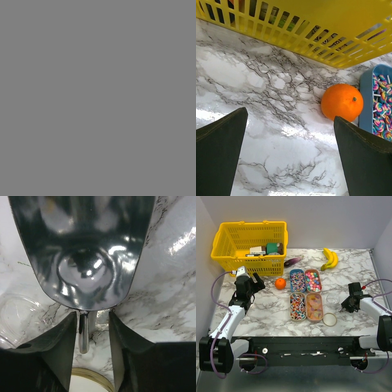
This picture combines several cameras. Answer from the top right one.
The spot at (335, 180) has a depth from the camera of 30.6 cm.
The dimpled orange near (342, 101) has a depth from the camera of 27.0 cm.
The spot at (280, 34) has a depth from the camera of 27.0 cm.
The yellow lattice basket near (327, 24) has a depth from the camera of 22.1 cm.
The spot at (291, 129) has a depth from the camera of 29.7 cm.
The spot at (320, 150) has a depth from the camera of 30.8 cm.
